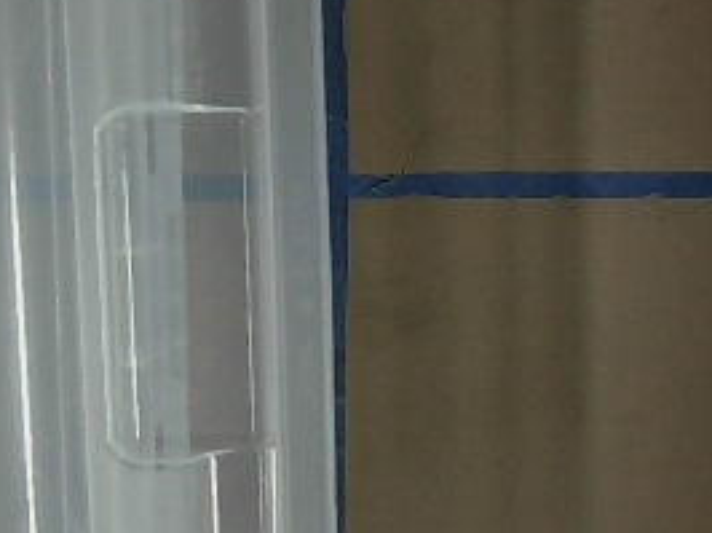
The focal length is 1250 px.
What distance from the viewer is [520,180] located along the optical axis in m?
0.480

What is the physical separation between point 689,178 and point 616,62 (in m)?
0.052

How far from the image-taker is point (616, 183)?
19.03 inches

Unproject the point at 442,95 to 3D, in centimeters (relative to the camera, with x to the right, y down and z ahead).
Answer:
(3.2, -6.5, 47.2)

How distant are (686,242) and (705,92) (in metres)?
0.057

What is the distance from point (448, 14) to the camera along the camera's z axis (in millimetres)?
468

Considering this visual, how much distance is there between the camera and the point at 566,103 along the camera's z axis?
1.566ft

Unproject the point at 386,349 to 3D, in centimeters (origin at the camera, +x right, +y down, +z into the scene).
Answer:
(1.2, 3.2, 48.3)

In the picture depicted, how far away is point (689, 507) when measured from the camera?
19.84 inches

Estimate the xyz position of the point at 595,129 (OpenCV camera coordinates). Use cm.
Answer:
(9.0, -5.2, 48.0)

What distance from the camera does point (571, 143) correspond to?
0.480 metres

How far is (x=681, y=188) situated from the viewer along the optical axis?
486 millimetres

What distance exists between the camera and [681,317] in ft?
1.618

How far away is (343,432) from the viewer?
487mm
